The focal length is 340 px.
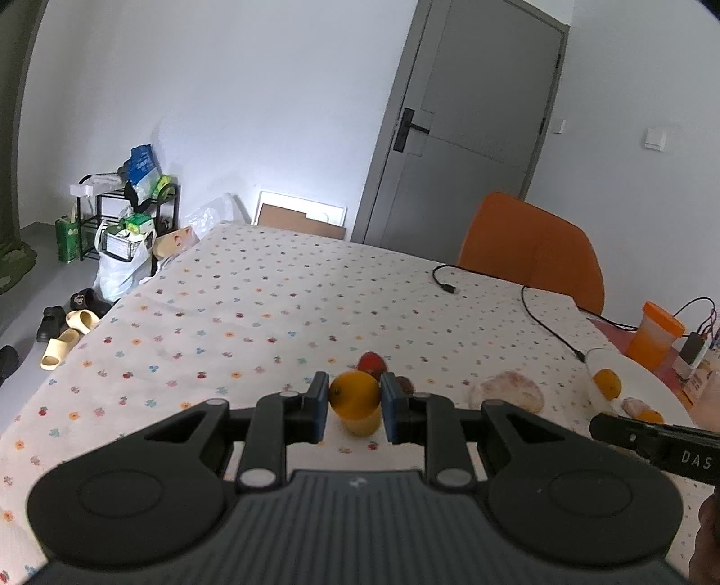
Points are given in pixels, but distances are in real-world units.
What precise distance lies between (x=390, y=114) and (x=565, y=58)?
113.3 centimetres

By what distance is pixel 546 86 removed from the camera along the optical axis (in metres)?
1.362

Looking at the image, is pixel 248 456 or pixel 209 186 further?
pixel 209 186

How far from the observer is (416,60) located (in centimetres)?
133.0

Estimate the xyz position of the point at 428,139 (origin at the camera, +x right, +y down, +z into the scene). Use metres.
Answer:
(0.349, -0.809, 1.526)

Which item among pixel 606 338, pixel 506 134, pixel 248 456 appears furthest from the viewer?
pixel 506 134

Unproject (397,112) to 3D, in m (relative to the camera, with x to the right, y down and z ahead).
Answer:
(0.189, -0.923, 1.458)

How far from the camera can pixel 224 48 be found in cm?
125.8

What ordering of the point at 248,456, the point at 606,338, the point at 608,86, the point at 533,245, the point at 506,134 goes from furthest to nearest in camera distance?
the point at 506,134
the point at 608,86
the point at 533,245
the point at 606,338
the point at 248,456

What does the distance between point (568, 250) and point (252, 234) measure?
0.791 metres

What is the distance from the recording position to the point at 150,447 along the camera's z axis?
2.41 inches

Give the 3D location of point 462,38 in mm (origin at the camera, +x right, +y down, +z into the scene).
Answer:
(532, -1338, 1262)

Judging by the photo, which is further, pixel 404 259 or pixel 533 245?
pixel 533 245

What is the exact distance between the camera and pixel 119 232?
1.265 meters

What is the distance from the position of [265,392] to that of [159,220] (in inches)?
65.95

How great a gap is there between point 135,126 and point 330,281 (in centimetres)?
183.1

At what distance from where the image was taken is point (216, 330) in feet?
0.877

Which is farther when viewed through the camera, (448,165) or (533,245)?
(448,165)

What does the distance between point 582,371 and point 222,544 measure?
0.461 m

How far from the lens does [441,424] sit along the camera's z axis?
0.085 m

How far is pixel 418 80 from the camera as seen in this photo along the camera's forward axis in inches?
54.35

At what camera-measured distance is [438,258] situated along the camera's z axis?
181.8cm

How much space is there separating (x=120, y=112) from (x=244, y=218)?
1.047m
